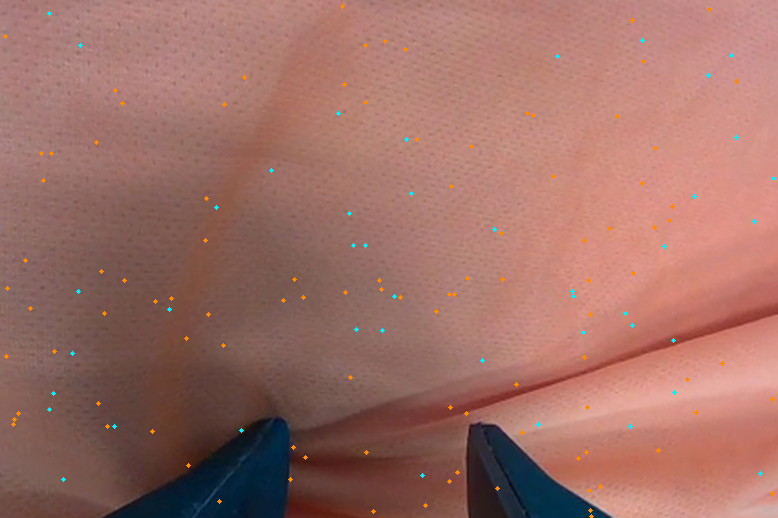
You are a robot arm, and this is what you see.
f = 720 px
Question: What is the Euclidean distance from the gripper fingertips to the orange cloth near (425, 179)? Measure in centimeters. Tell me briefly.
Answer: The orange cloth near (425, 179) lies roughly 5.3cm from the fingertips.

